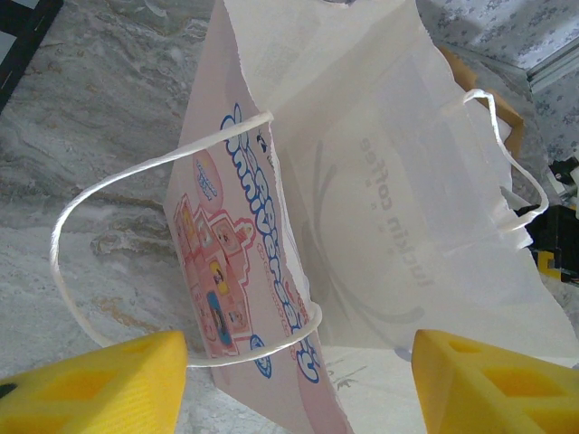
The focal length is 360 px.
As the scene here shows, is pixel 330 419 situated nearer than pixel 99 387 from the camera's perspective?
No

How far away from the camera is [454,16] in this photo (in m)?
0.68

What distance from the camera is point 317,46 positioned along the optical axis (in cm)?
20.5

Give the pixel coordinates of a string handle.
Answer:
(61, 223)

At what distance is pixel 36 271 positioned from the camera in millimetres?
340

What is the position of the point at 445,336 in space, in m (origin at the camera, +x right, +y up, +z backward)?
(0.036, -0.028, -0.083)

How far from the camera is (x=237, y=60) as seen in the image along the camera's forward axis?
0.456 ft

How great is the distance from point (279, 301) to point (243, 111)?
97 millimetres

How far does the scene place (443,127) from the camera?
0.641 ft

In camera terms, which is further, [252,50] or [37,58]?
[37,58]

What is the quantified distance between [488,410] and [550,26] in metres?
0.92

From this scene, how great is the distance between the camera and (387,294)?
10.79 inches

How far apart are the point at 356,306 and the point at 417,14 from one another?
0.743 feet

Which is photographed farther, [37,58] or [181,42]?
[181,42]

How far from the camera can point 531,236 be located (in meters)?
0.34

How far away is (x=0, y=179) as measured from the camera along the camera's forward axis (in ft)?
1.15

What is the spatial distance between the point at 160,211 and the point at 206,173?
196 mm

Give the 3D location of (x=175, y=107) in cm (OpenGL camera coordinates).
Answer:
(-14.8, 13.9, -44.4)
